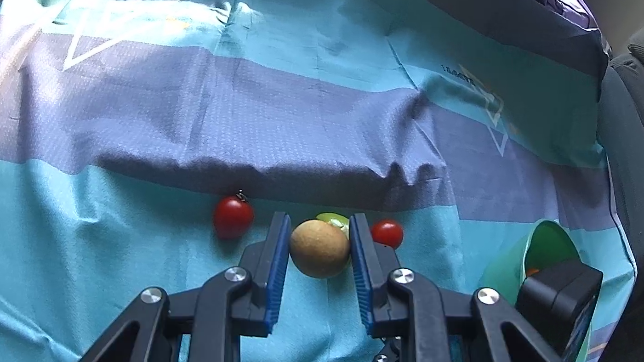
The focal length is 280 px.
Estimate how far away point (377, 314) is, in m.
0.068
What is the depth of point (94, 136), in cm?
15.9
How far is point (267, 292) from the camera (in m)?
0.073
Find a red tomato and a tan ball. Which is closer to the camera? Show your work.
Red tomato: at (233, 212), depth ≈ 17.8 cm
Tan ball: at (317, 247), depth ≈ 10.6 cm
Compare the depths: 10.6 < 17.8
Answer: tan ball
